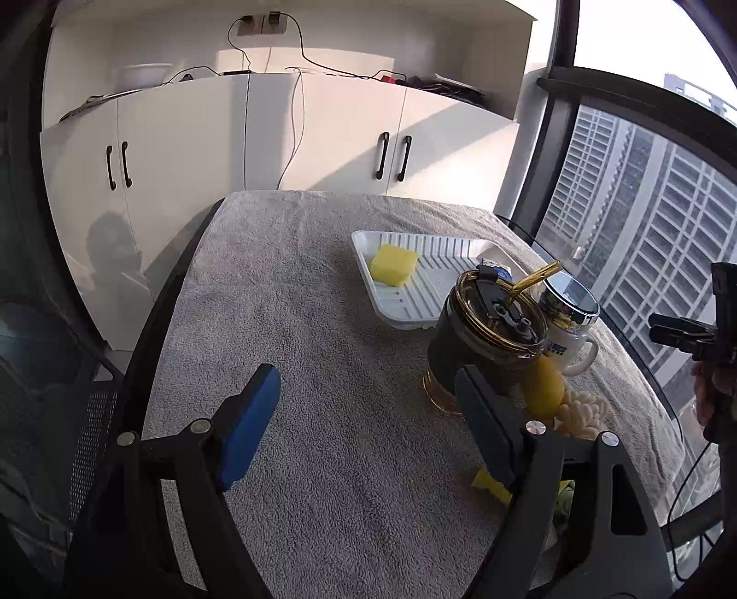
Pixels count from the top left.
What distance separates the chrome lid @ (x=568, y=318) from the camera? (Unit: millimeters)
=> It's about 200 millimeters away.
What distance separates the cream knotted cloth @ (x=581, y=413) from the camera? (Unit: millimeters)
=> It's about 168 millimeters away.
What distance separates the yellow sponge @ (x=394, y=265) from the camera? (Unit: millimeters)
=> It's about 374 millimeters away.
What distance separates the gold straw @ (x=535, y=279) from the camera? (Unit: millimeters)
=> It's about 178 millimeters away.
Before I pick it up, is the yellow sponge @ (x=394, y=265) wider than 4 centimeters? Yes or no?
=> yes
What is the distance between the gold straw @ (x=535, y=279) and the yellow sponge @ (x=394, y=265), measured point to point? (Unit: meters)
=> They're about 0.215 meters apart.
